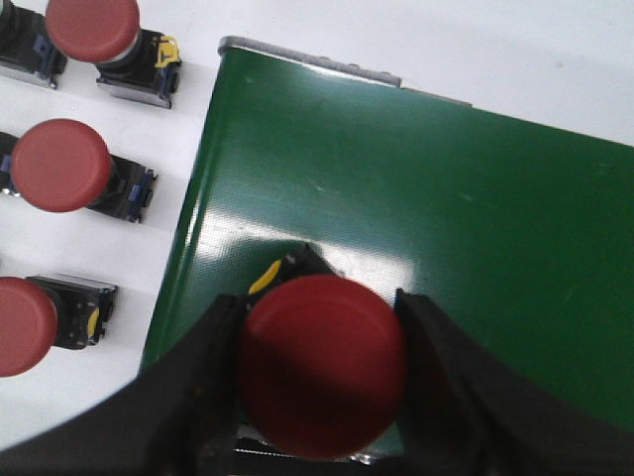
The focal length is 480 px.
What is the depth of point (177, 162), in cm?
26.9
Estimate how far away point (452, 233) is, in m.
0.207
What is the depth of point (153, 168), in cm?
26.7
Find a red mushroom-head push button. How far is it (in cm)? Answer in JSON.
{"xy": [27, 311], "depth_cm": 18.6}
